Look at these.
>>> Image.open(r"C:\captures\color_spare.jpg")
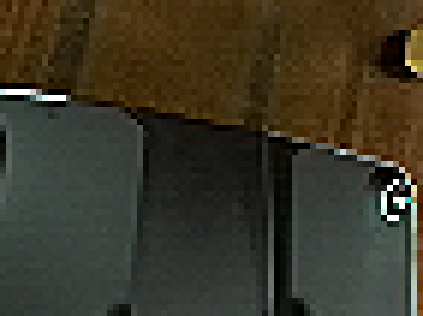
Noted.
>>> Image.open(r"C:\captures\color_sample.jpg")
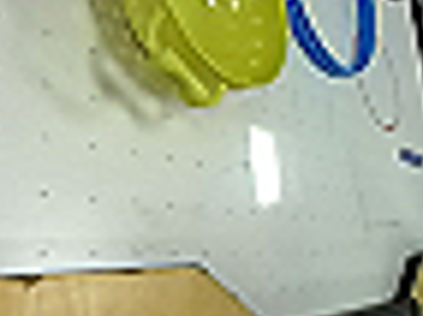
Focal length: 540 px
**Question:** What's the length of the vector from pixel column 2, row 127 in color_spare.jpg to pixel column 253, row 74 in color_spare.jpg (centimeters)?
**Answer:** 52.7 cm.

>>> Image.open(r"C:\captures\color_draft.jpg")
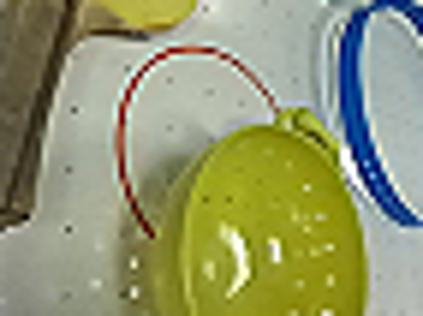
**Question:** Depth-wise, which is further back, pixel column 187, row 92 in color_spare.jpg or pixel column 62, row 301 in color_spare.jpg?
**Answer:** Pixel column 187, row 92 in color_spare.jpg.

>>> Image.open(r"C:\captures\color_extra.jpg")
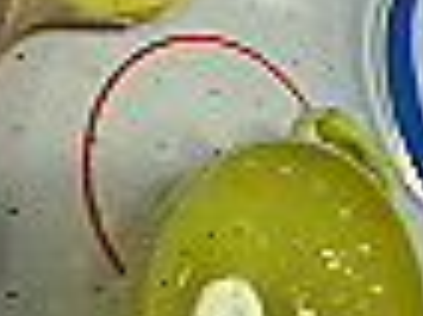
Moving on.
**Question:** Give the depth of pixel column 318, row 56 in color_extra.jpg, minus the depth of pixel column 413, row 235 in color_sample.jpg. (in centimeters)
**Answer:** -30.3 cm.

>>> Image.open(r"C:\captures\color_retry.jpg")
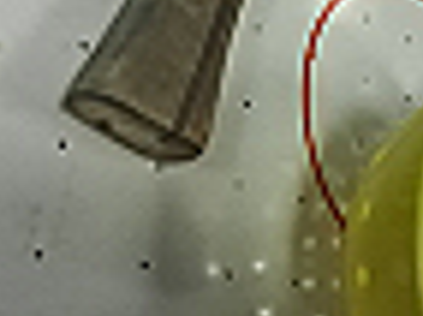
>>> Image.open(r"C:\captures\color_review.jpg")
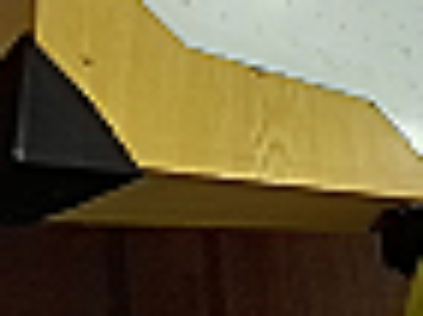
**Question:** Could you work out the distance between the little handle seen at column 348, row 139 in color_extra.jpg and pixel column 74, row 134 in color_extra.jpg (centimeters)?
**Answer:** 9.8 cm.

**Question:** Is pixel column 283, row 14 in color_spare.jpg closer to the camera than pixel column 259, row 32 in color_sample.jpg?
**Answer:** No.

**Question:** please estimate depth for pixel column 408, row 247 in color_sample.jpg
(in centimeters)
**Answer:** 56.4 cm.

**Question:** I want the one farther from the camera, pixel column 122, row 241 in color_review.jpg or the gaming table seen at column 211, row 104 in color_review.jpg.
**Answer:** Pixel column 122, row 241 in color_review.jpg.

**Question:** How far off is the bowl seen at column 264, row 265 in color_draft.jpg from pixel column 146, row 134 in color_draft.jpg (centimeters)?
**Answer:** 9.3 cm.

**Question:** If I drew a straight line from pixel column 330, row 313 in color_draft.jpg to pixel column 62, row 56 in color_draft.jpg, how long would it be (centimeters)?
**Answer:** 17.6 cm.

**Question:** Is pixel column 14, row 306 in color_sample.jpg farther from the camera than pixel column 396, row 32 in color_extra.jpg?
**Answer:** No.

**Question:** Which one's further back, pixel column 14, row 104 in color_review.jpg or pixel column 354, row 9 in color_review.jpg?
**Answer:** Pixel column 354, row 9 in color_review.jpg.

